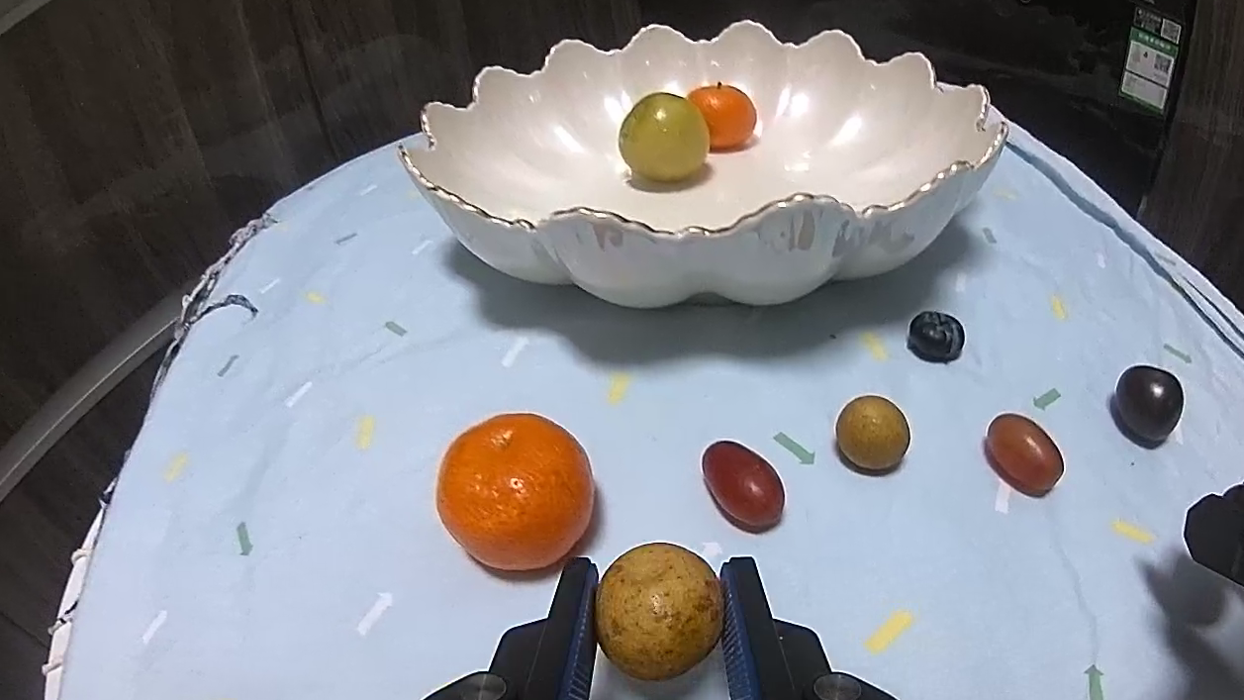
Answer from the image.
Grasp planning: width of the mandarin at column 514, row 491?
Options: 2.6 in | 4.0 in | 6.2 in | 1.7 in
1.7 in
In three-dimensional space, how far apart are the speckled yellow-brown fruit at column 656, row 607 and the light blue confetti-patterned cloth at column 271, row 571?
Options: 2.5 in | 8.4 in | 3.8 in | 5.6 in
5.6 in
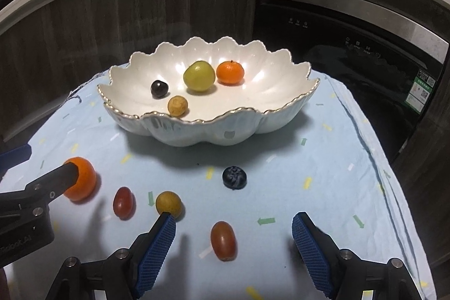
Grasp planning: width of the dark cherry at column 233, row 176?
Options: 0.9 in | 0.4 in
0.9 in
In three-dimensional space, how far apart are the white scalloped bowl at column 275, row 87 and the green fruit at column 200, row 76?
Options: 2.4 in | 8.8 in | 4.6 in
4.6 in
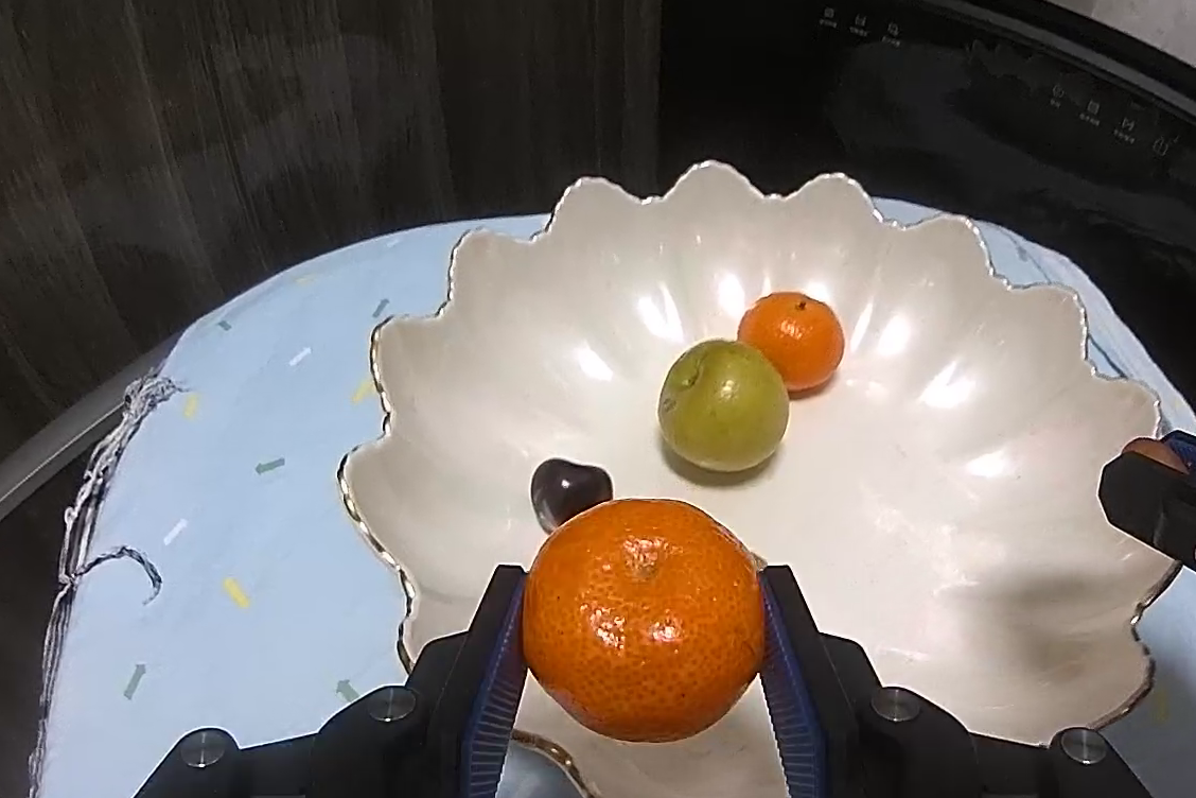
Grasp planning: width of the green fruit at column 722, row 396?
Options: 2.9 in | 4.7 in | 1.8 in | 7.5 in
1.8 in
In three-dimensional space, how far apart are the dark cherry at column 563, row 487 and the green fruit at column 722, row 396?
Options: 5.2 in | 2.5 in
2.5 in
